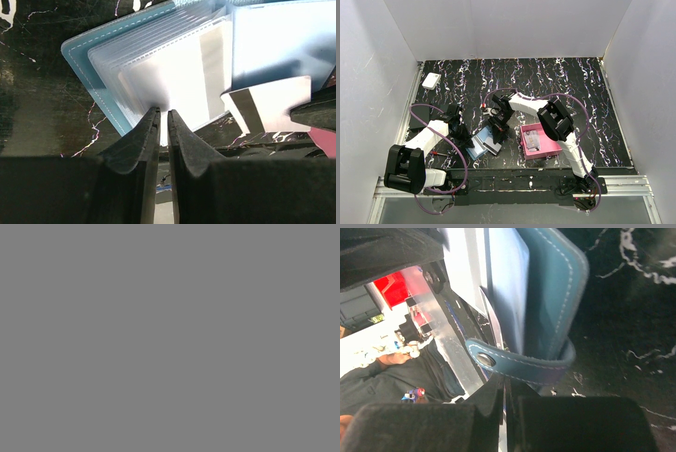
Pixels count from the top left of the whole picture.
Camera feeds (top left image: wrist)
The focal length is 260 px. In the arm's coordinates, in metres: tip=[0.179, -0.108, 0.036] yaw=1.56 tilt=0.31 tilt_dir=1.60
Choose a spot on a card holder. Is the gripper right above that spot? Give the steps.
Card holder: at (276, 26)
Going straight down, the gripper lands at: (161, 109)
Error right in the image ≈ 0.061 m
Error up in the image ≈ 0.046 m
Image right, in the arm's axes = (cos(yaw), sin(yaw)) = (cos(1.56), sin(1.56)) = (0.011, 1.000)
Image up, in the arm's axes = (-sin(yaw), cos(yaw)) = (-1.000, 0.011)
Move = error right · image right + error up · image up = 0.061 · (0.011, 1.000) + 0.046 · (-1.000, 0.011) = (-0.045, 0.062) m
Target = tip + move = (0.179, -0.108) + (-0.045, 0.062) = (0.134, -0.046) m
Length of the move = √((-0.045)² + 0.062²) = 0.077 m
Lined up (within 0.02 m)? 0.077 ≥ 0.02, so no
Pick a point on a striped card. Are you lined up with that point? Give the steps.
Striped card: at (270, 104)
Going straight down, the gripper lands at: (161, 109)
Error right in the image ≈ 0.078 m
Error up in the image ≈ -0.021 m
Image right, in the arm's axes = (cos(yaw), sin(yaw)) = (cos(1.56), sin(1.56)) = (0.011, 1.000)
Image up, in the arm's axes = (-sin(yaw), cos(yaw)) = (-1.000, 0.011)
Move = error right · image right + error up · image up = 0.078 · (0.011, 1.000) + (-0.021) · (-1.000, 0.011) = (0.022, 0.078) m
Target = tip + move = (0.179, -0.108) + (0.022, 0.078) = (0.201, -0.030) m
Length of the move = √(0.022² + 0.078²) = 0.081 m
Lined up (within 0.02 m)? 0.081 ≥ 0.02, so no
